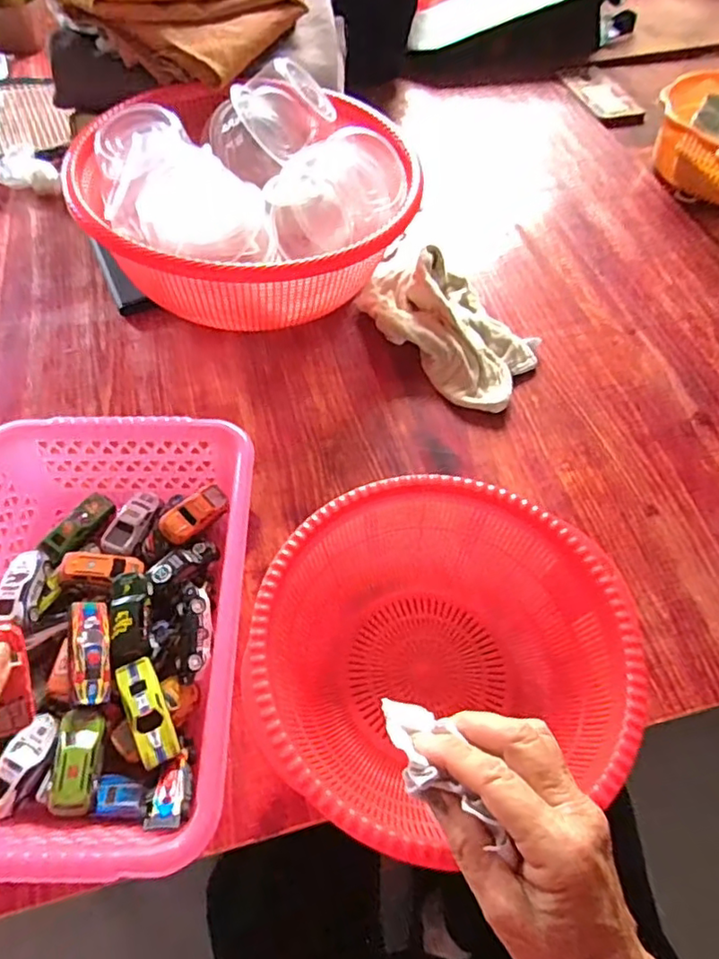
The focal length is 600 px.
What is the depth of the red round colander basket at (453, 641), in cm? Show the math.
Opposite edges: (242, 679), (649, 679)
Actual size ≈ 27.7 cm
Size in the image = 649 - 242 = 407 px
Distance = focal length · actual size / size in the image = 600 · 27.7 / 407 = 40.8 cm
